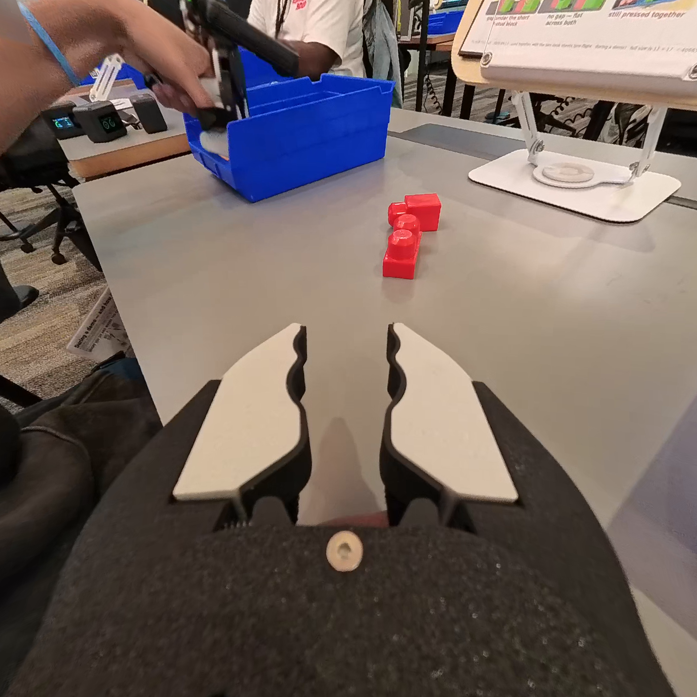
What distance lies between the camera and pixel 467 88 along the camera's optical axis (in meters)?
2.390

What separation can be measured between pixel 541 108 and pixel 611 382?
3.255 metres

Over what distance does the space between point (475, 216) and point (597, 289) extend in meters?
0.168

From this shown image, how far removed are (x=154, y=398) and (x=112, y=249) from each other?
28.2cm

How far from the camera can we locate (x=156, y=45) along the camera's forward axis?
1.131 feet

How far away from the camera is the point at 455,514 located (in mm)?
63

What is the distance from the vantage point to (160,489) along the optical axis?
0.062m

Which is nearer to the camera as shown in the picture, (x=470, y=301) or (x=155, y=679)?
(x=155, y=679)

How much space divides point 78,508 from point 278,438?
0.286 m

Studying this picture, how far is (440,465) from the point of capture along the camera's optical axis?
67 millimetres

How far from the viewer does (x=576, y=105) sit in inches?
97.51

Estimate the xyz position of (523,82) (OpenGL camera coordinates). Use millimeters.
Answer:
(191, 290, -320)

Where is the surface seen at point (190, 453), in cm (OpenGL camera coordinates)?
(-3.7, -2.5, -6.9)

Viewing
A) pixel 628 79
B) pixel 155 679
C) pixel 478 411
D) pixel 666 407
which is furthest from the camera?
pixel 628 79

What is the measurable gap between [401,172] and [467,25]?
0.566ft

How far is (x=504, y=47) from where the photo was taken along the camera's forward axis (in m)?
0.327

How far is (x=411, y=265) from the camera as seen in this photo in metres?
0.284

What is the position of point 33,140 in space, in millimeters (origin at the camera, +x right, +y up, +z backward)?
(-1606, 1061, -1496)

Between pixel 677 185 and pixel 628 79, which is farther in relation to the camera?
pixel 677 185

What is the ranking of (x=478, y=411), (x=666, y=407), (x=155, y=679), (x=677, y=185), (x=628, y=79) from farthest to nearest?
(x=677, y=185)
(x=628, y=79)
(x=666, y=407)
(x=478, y=411)
(x=155, y=679)

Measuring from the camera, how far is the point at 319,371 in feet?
0.751

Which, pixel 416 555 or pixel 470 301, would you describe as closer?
pixel 416 555

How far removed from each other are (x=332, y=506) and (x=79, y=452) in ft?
0.873
